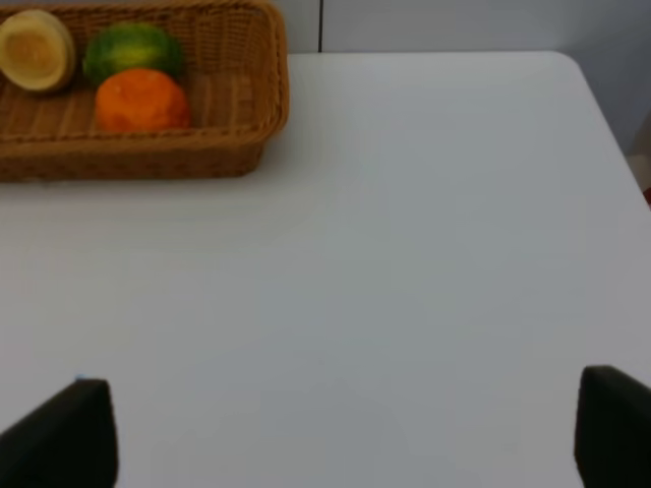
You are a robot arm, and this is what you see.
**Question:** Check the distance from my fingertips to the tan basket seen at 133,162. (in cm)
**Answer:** 42.4 cm

